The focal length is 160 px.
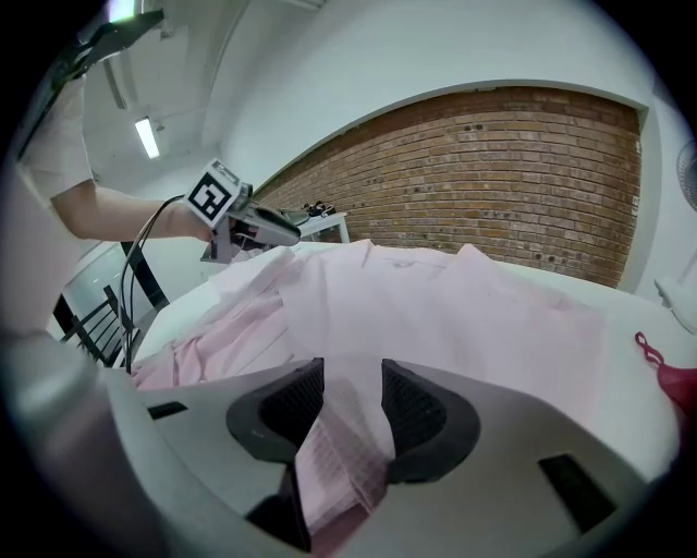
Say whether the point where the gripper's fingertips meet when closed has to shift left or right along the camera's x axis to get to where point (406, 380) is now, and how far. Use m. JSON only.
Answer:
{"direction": "right", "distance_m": 0.037}

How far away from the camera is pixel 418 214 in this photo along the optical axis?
112.1 cm

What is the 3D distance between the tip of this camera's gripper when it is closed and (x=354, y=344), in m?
0.040

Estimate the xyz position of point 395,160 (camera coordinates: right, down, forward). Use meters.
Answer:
(0.311, -0.869, 1.011)

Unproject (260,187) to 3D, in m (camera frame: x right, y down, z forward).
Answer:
(-1.501, -1.526, 2.278)

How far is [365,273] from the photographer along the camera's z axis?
25.7 cm

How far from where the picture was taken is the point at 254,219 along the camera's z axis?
226mm

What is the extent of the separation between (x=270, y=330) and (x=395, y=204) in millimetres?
1285

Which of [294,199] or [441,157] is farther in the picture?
[294,199]

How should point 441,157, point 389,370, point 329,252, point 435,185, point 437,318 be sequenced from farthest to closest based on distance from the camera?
point 435,185 > point 441,157 > point 329,252 > point 437,318 > point 389,370

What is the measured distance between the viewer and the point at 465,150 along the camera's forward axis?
707 millimetres

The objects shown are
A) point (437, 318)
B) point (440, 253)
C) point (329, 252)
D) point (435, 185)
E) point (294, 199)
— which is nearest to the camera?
point (437, 318)

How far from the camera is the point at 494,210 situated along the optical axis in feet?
2.536

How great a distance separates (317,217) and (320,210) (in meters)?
0.161

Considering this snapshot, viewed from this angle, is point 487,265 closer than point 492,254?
Yes

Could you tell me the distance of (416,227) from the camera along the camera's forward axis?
118.5 cm

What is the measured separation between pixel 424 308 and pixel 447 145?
1.162 m

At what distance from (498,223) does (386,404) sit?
1206 mm

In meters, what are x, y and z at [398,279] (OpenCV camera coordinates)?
(0.062, -0.002, 0.221)

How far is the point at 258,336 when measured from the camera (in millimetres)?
182

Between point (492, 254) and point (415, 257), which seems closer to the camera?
point (415, 257)

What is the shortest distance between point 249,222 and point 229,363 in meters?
0.195

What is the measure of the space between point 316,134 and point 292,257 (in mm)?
1441

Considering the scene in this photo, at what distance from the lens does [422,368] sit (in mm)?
89

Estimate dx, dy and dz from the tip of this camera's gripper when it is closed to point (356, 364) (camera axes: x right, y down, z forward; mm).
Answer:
(10, 15, 20)

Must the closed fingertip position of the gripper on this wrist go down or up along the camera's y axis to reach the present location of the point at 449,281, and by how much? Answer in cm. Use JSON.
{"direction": "up", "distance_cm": 5.2}

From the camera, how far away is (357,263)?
292 mm
